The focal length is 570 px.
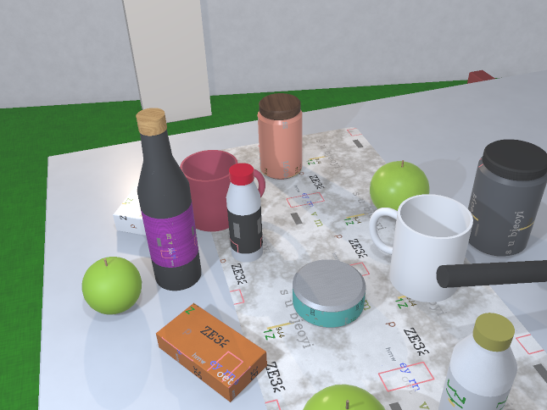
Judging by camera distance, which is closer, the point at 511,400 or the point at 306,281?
the point at 511,400

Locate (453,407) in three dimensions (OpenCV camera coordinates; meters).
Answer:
(0.160, 0.180, 0.511)

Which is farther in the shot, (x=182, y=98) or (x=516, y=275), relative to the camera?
(x=182, y=98)

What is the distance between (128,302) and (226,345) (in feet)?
0.435

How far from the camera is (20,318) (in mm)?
1863

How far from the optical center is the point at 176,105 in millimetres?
2873

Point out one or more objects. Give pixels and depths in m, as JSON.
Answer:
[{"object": "bottle", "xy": [166, 207], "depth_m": 0.626}, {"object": "mug", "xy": [212, 191], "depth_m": 0.753}, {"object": "box", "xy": [212, 351], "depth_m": 0.597}]

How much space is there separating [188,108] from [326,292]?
2385 millimetres

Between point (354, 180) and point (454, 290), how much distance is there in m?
0.260

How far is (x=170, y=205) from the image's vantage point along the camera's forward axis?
62.6cm

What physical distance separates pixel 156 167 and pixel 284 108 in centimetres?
27.9

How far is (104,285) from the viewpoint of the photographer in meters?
0.636

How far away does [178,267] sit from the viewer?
0.682 m

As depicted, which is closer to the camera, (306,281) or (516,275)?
(516,275)

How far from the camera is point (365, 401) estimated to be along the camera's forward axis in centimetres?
49.1

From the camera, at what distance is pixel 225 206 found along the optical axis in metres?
0.776

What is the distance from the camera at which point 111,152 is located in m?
0.976

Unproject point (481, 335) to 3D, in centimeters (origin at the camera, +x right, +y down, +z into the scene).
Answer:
(16.7, 10.5, 46.2)
